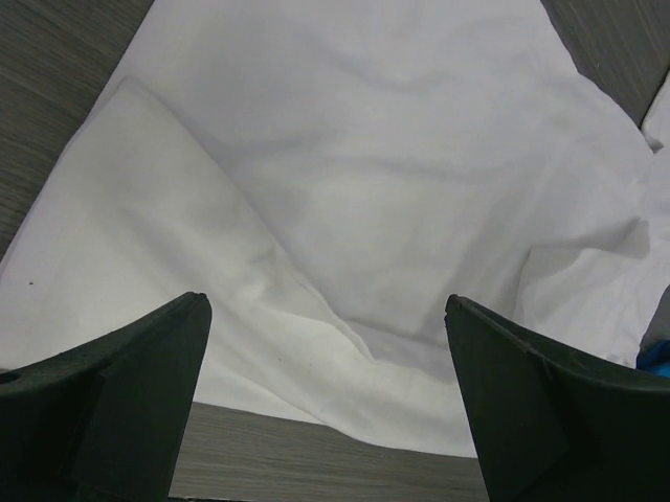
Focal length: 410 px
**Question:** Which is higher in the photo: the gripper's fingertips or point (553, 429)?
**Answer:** The gripper's fingertips.

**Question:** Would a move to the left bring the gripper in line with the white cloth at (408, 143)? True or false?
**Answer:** False.

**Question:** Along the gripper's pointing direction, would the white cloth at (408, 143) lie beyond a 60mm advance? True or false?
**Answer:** True.

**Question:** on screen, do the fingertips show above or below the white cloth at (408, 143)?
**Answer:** Below.

